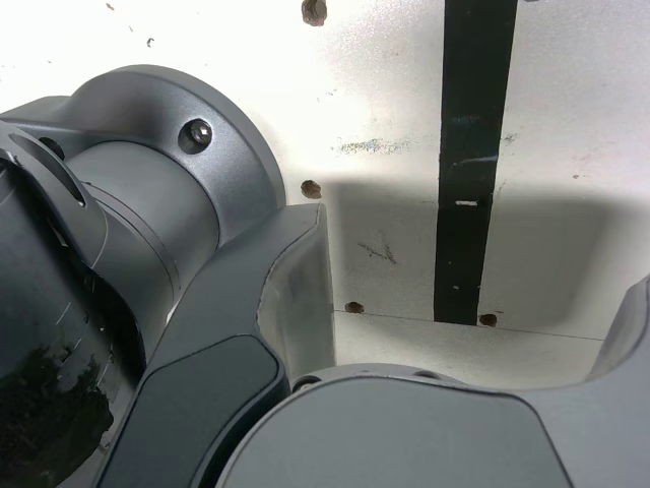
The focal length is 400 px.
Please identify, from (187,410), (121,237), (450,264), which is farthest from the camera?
(450,264)

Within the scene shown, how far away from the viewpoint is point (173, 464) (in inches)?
2.23

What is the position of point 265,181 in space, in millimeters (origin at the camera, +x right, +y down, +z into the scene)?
(-22, -25, 156)

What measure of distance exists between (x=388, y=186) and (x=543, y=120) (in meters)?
0.057

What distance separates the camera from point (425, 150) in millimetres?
145

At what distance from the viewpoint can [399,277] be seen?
185 millimetres

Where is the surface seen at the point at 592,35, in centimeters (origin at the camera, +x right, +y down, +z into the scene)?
(7.7, -6.0, 11.2)

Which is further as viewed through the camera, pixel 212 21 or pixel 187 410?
pixel 212 21

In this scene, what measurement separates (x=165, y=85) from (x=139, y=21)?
0.080 ft

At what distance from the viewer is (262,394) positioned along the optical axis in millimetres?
64

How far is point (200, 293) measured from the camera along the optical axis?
0.087 meters

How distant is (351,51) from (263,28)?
31 mm

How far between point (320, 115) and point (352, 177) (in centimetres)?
2.8

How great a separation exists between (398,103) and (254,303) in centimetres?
9.2

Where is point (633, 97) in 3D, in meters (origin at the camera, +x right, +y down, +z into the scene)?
(0.094, -0.044, 0.118)

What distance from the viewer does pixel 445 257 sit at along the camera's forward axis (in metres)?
0.172

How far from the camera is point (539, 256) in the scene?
159 millimetres

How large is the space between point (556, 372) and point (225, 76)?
20.5cm

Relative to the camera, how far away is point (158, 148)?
0.147 meters

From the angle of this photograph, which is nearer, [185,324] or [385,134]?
[185,324]

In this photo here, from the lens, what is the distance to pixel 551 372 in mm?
198

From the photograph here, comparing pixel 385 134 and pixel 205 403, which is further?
pixel 385 134

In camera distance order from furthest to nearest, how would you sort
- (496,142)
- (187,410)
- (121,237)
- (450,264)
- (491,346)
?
(491,346) > (450,264) > (496,142) > (121,237) > (187,410)
